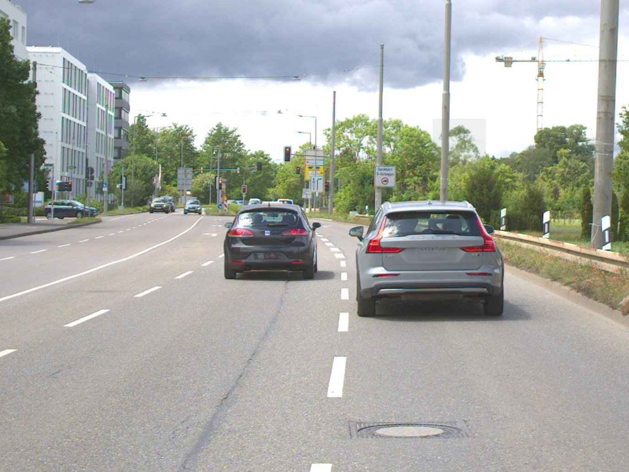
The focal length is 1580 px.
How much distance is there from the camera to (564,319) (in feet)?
64.5

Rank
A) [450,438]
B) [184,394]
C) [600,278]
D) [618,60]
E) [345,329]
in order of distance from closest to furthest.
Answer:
[450,438], [184,394], [345,329], [600,278], [618,60]

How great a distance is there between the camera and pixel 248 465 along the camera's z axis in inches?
353

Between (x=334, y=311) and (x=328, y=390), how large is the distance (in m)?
8.79

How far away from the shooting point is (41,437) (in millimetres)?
9971

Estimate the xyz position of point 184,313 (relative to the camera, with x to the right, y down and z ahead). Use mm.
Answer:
(-1689, 1009, 20521)

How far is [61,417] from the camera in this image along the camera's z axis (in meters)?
10.8

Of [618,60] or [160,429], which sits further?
[618,60]

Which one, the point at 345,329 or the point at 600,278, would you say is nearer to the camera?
the point at 345,329

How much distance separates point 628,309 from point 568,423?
8.90m

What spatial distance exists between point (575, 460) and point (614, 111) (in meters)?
17.2

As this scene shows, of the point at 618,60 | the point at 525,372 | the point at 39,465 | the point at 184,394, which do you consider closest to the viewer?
the point at 39,465

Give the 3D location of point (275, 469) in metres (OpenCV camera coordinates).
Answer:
(-0.22, 1.31, 8.90)

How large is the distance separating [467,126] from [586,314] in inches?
1550

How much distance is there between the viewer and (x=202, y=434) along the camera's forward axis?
10.2m

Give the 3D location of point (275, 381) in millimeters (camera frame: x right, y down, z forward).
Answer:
(-321, 1199, 13060)

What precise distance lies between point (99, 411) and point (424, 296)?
26.1ft

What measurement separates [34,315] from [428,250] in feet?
17.2

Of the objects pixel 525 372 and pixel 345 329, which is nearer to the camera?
pixel 525 372

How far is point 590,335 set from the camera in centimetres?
1732

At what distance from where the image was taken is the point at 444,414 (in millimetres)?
11117

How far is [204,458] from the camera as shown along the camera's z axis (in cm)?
929

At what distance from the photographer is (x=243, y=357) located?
49.4ft
